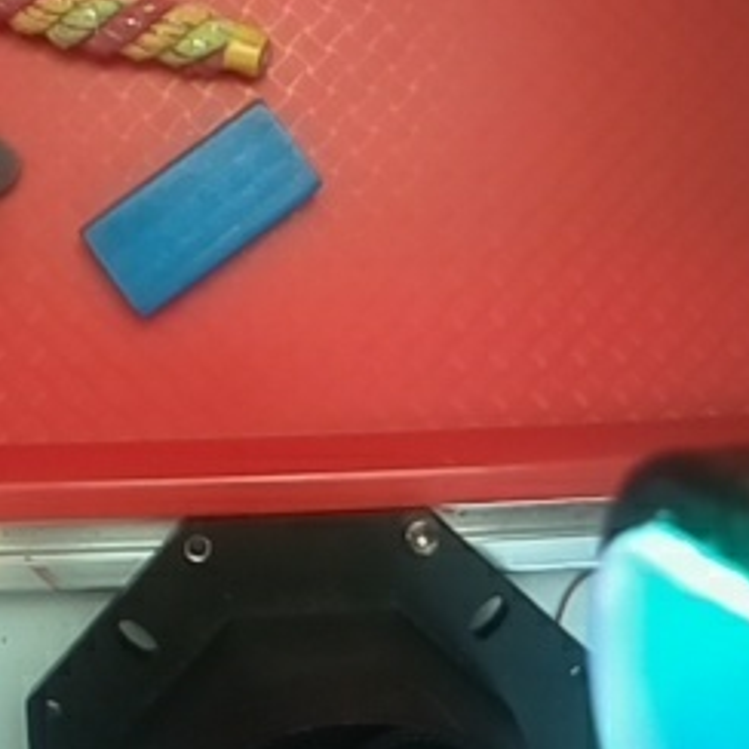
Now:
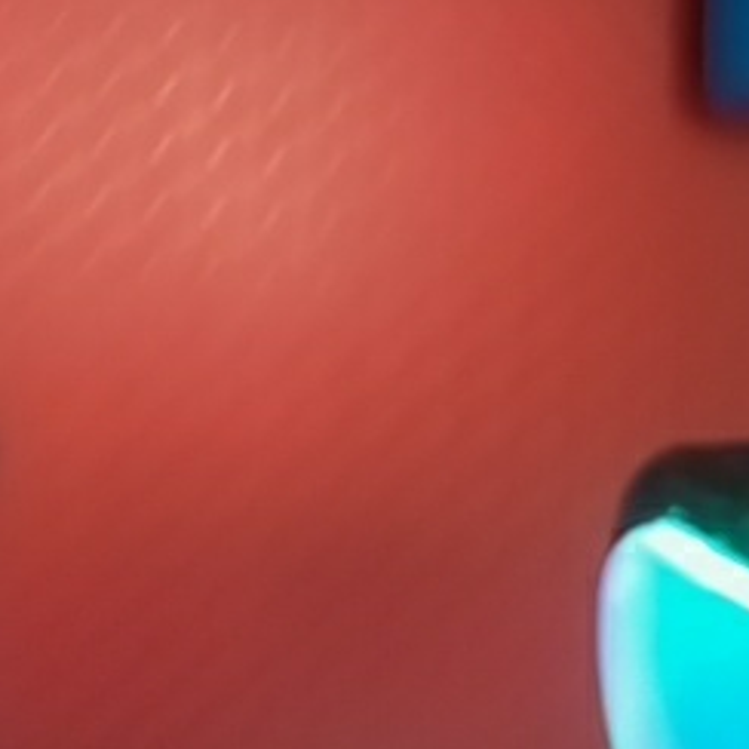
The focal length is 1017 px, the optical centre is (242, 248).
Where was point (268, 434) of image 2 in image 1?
[508, 153]
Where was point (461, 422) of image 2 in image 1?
[638, 132]
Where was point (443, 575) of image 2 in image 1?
[640, 238]
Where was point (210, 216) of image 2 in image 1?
[447, 9]
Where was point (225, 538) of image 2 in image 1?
[489, 227]
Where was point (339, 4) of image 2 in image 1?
out of view
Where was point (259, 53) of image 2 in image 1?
out of view
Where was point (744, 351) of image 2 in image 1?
out of view
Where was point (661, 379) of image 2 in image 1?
out of view
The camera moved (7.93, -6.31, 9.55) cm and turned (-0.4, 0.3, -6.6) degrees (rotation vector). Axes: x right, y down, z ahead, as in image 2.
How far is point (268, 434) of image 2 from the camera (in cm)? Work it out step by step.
Match in image 1: (508, 153)
Lens distortion: small
With the camera's turn undone = (508, 153) rotated by (0.4, -0.3, 6.6) degrees = (512, 177)
Shift in y = 177 − 434 = -257 px
Pixels from centre = 177 − 248 = -71 px
Depth = (focal length × move down − pixels from centre × move ahead) ÷ shift = (1017 × (-6.31) − (-71) × 9.55) ÷ (-257) = (-6417.27 − (-678.05)) ÷ (-257) = -5739.22 ÷ (-257) = 22.3 cm
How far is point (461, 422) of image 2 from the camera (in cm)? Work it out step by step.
Match in image 1: (638, 132)
Lens distortion: small
With the camera's turn undone = (638, 132) rotated by (0.4, -0.3, 6.6) degrees = (643, 171)
Shift in y = 171 − 422 = -251 px
Pixels from centre = 171 − 248 = -77 px
Depth = (focal length × move down − pixels from centre × move ahead) ÷ shift = (1017 × (-6.31) − (-77) × 9.55) ÷ (-251) = (-6417.27 − (-735.35)) ÷ (-251) = -5681.92 ÷ (-251) = 22.6 cm
